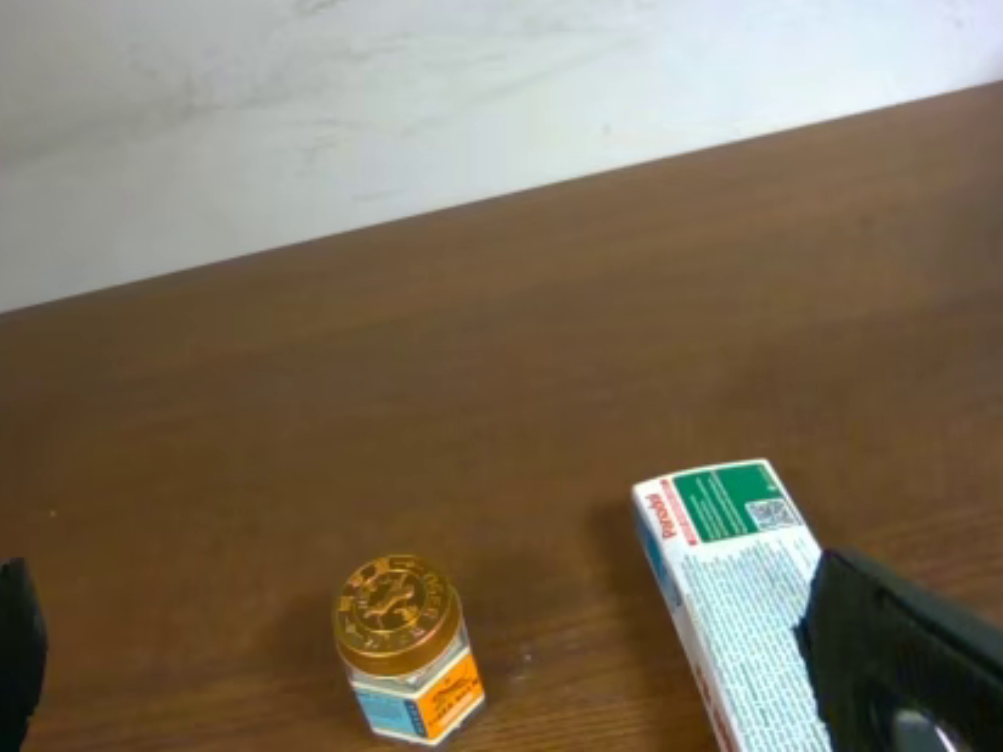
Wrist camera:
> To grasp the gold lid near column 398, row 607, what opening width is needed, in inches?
1.6in
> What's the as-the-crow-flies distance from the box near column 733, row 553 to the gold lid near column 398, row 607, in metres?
0.111m
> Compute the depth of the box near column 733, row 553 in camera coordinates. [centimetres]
25.8cm
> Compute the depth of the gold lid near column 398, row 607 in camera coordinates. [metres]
0.240m
